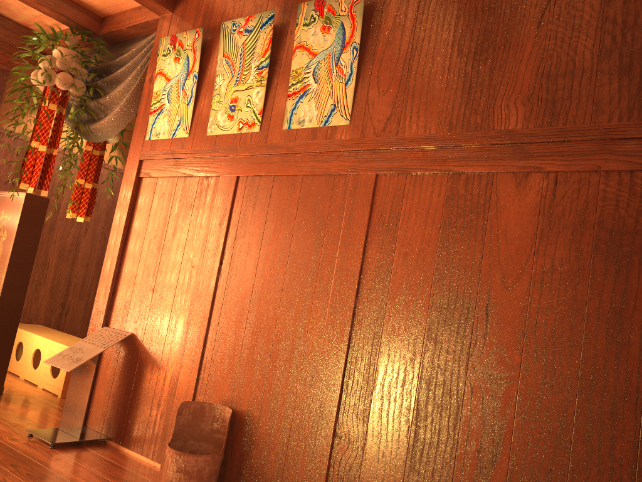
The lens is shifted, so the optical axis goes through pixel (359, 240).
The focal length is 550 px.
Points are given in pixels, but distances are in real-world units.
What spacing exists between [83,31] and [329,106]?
7.31 feet

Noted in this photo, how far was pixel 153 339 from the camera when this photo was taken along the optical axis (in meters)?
2.80

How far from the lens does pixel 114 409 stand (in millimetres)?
2855

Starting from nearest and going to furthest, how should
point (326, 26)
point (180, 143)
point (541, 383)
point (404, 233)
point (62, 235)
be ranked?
point (541, 383)
point (404, 233)
point (326, 26)
point (180, 143)
point (62, 235)

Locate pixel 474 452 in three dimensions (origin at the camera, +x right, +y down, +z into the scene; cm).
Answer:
(37, 68, 179)

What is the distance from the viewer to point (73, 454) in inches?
101

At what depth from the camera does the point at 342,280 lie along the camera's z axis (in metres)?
2.21

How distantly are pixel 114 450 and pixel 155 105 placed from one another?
1.85 metres

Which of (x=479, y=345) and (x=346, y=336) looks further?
(x=346, y=336)

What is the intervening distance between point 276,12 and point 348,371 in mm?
1789

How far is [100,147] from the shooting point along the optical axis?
455cm

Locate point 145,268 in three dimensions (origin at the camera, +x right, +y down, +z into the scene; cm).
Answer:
(-114, 15, 295)

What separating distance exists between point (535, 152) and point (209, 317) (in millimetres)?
1627

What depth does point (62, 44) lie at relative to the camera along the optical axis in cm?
400

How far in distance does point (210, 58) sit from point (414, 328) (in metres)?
1.90

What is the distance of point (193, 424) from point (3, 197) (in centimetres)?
217

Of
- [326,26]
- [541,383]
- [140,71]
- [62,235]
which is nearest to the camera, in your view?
[541,383]

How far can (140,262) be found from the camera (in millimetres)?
2991

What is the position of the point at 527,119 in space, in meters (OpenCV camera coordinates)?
(0.57, -0.41, 1.90)

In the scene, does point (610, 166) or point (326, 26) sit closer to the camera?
point (610, 166)

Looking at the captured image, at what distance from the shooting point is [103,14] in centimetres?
371

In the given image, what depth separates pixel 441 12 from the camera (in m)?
2.19

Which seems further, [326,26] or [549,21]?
[326,26]
